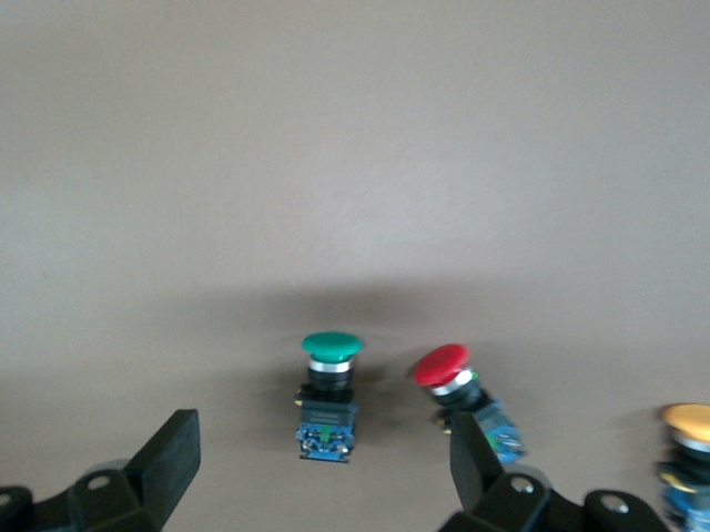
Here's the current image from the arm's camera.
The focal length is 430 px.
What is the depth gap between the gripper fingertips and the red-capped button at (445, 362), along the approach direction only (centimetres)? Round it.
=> ~10 centimetres
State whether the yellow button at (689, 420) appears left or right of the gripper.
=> right
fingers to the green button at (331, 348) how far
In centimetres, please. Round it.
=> ~11 centimetres
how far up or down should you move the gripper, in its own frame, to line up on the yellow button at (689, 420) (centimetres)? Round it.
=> 5 centimetres down
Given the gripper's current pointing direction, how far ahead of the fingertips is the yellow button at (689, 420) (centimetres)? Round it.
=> ~10 centimetres
